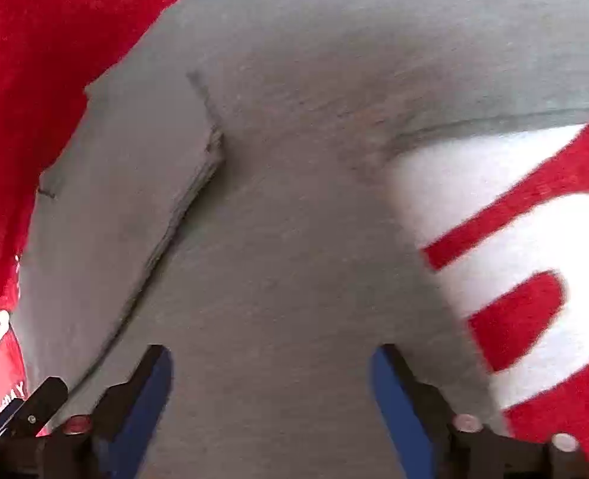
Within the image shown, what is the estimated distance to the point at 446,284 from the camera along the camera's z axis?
0.405 feet

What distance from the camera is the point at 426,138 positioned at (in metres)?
0.129

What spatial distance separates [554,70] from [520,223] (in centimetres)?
6.1

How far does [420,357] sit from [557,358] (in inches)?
2.06

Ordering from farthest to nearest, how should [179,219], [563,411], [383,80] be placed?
[179,219], [383,80], [563,411]

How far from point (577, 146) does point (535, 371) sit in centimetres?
7.9

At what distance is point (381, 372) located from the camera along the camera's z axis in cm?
10.7

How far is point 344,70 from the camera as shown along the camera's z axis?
147 mm

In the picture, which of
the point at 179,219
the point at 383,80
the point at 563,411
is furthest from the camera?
the point at 179,219

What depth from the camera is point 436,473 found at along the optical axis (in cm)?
6.3

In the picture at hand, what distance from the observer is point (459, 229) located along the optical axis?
122mm

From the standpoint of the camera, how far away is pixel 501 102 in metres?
0.113

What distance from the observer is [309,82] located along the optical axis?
0.156 metres

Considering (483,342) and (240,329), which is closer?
(483,342)

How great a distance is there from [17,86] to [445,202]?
0.989 ft

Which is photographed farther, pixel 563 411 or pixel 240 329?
pixel 240 329

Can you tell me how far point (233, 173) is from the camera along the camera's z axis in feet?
0.574

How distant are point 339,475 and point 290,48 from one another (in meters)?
0.196

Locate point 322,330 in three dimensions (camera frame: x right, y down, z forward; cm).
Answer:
(1.2, 3.6, 14.5)

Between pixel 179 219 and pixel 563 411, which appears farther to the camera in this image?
pixel 179 219

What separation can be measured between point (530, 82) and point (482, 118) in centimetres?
2.5

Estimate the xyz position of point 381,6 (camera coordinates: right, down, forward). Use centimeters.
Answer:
(4.0, -10.4, 13.9)

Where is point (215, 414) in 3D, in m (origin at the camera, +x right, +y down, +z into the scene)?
(-0.040, 0.088, 0.169)
